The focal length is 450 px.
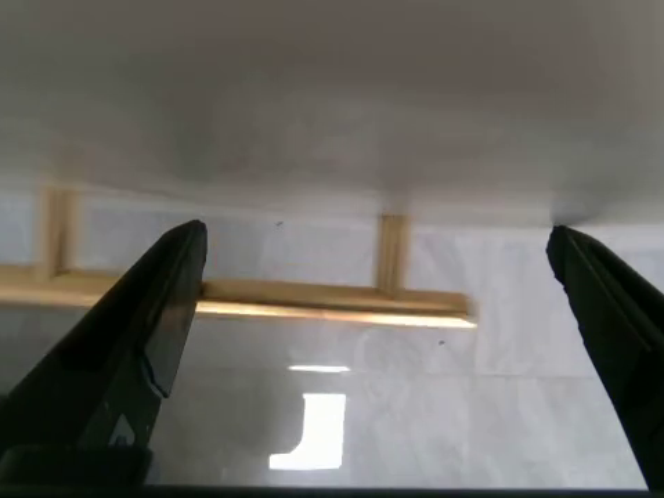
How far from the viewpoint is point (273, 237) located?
1.757ft

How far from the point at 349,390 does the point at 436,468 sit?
16.8 cm

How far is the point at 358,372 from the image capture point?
1.821ft

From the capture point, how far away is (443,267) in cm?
56.6

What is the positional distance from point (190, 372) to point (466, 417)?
355 millimetres

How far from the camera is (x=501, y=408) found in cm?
60.0

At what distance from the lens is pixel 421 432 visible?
578 millimetres

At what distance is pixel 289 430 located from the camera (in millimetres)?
551

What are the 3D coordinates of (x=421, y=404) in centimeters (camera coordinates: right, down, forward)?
(11.4, 19.9, 57.4)

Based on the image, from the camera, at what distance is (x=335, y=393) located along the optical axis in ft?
1.81

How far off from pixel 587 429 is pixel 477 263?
31.7cm

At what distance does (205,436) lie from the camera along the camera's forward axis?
54.3 cm

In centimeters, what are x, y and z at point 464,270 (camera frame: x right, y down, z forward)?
(16.9, 2.7, 57.1)

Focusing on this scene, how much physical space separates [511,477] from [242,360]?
419mm
